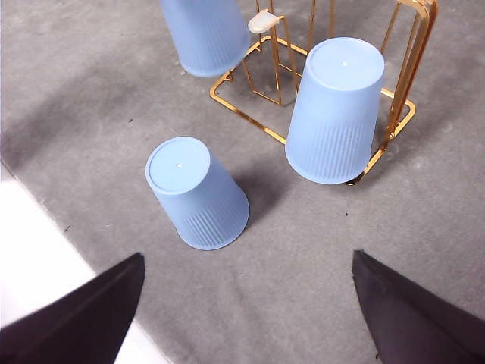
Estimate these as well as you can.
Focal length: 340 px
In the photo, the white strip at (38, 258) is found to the left of the gripper.
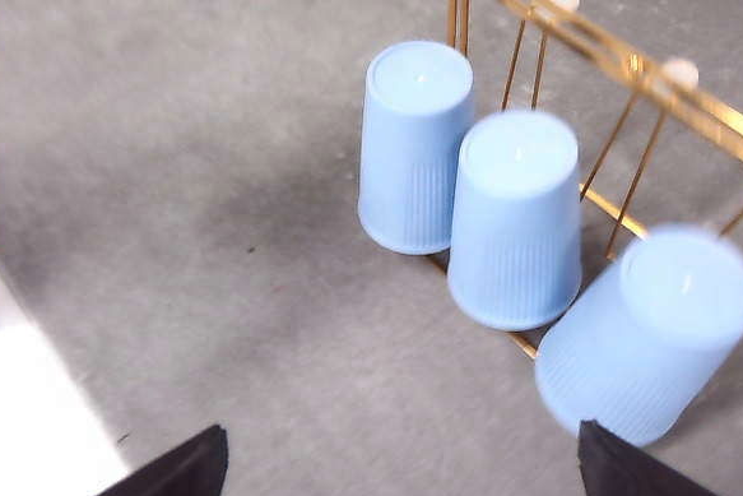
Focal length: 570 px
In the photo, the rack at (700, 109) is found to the right of the gripper.
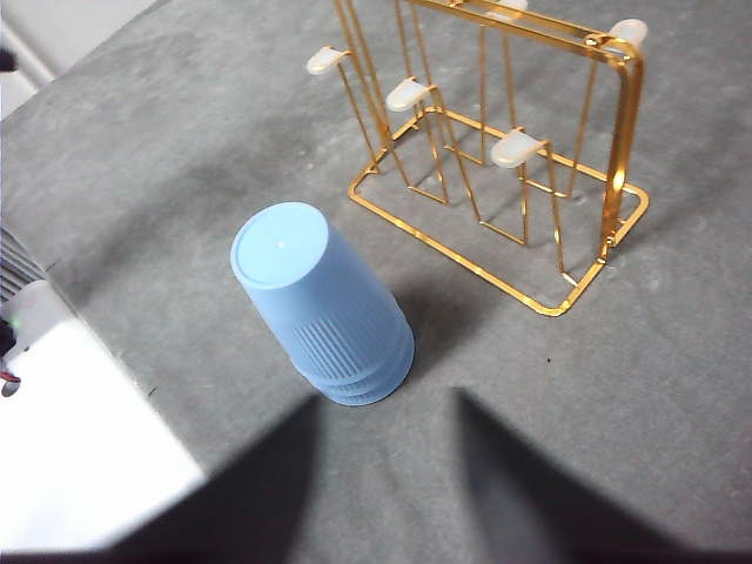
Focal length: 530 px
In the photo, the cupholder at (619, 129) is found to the right of the gripper.
